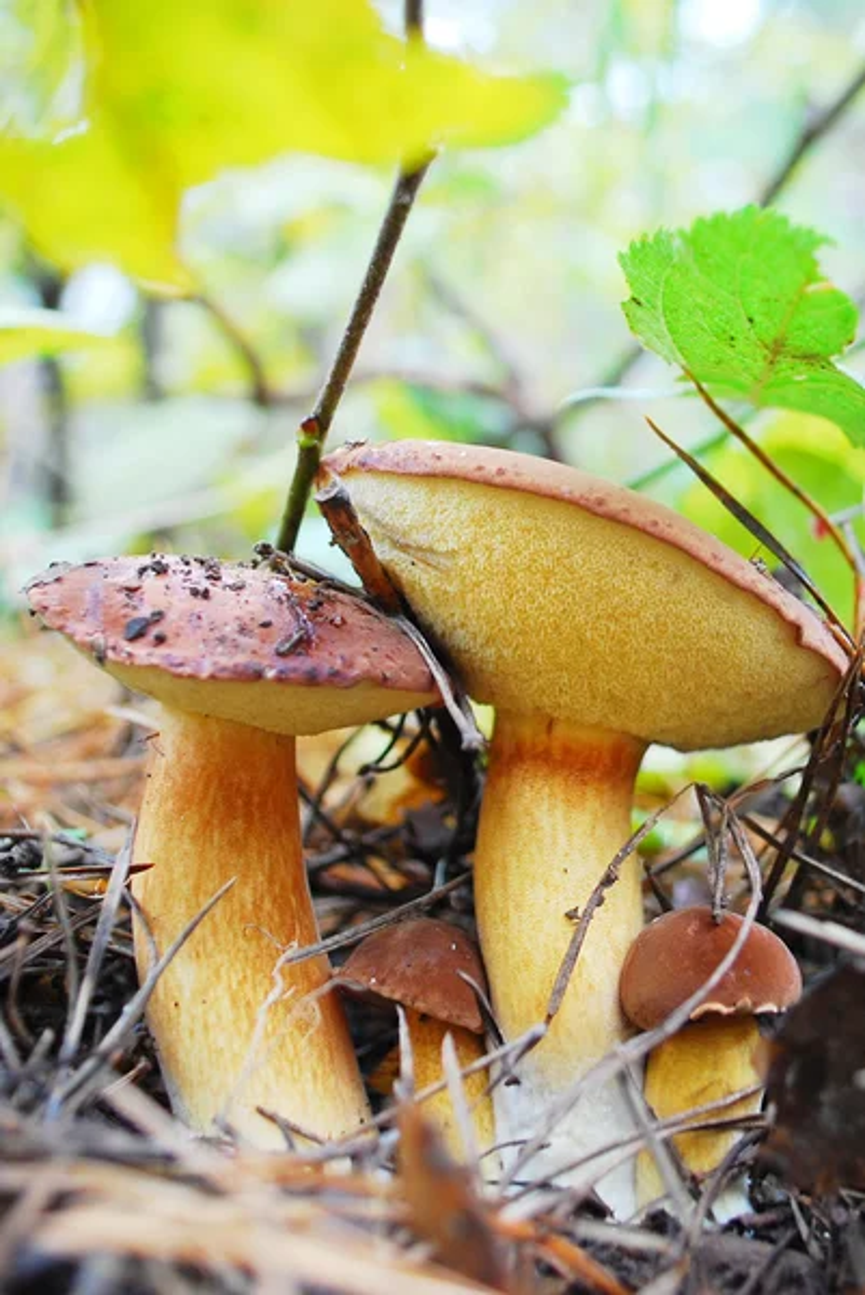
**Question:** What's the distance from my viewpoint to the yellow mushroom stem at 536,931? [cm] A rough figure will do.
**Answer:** 22 cm.

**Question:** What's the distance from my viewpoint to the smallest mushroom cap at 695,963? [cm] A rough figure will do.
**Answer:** 20 cm.

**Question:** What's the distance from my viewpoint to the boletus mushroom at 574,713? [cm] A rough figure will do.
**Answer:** 22 cm.

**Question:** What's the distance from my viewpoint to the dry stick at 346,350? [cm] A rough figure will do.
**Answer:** 22 cm.

